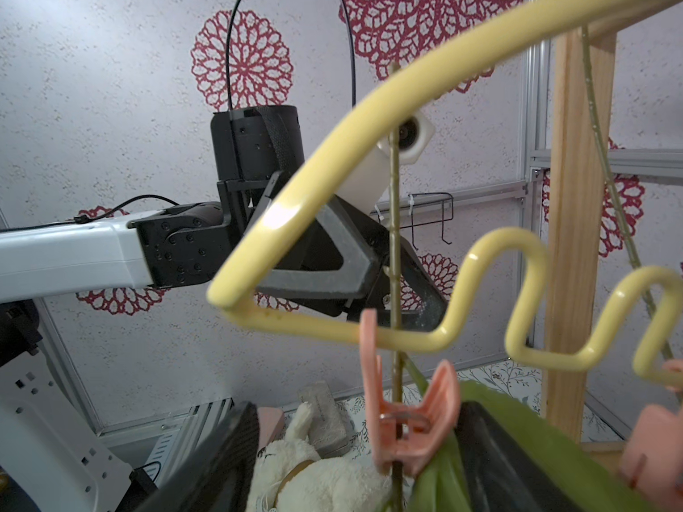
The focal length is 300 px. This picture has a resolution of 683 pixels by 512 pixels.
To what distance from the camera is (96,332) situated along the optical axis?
64.9cm

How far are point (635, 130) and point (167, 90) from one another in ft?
2.48

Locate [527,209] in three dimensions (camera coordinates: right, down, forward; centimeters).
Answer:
(41.3, -9.7, 63.9)

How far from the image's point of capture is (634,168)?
0.40m

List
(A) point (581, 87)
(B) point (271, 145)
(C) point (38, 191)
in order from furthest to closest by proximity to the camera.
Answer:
1. (C) point (38, 191)
2. (A) point (581, 87)
3. (B) point (271, 145)

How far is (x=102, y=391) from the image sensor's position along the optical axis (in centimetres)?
69.0

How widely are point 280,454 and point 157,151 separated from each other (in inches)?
20.70

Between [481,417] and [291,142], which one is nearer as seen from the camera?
[481,417]

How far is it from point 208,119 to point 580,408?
2.343ft

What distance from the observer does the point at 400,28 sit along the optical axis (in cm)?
53.4

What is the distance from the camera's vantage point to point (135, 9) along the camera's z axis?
497 millimetres

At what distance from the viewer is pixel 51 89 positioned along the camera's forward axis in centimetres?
51.9

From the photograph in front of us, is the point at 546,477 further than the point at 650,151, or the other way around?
the point at 650,151

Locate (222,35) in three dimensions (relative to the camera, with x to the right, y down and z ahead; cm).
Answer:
(-20.2, -35.3, 51.7)

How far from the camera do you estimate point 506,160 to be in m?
0.62

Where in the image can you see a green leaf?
(582, 470)

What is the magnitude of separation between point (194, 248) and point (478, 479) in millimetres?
231

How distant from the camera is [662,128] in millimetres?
384
